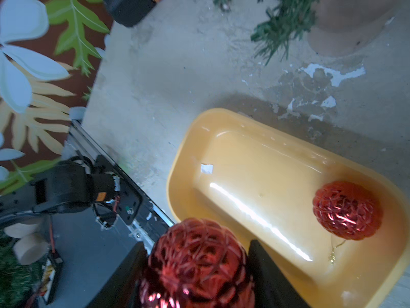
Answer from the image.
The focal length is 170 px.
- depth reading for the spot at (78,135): 52.6 centimetres
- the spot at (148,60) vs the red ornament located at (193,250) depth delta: 32.3 centimetres
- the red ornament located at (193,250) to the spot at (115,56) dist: 54.2 centimetres
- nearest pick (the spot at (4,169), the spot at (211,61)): the spot at (211,61)
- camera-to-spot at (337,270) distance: 21.3 centimetres
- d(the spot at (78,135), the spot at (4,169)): 20.6 centimetres
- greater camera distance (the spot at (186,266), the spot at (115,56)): the spot at (115,56)
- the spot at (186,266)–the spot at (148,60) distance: 42.9 centimetres
